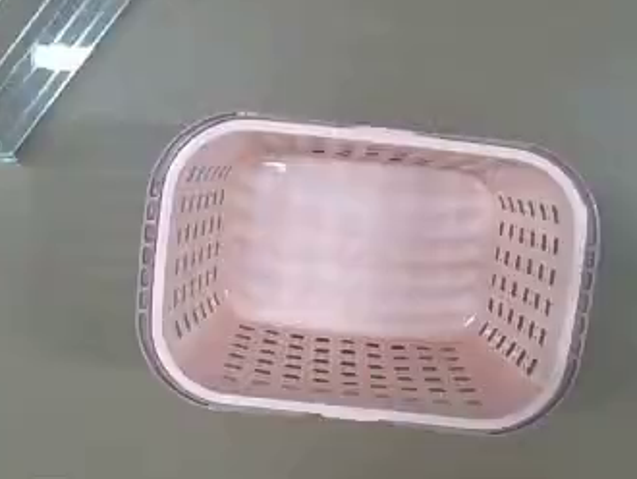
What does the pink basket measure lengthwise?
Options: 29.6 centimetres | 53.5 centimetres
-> 29.6 centimetres
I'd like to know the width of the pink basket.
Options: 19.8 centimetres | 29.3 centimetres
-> 19.8 centimetres
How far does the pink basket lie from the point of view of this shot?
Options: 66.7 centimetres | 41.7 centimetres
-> 66.7 centimetres
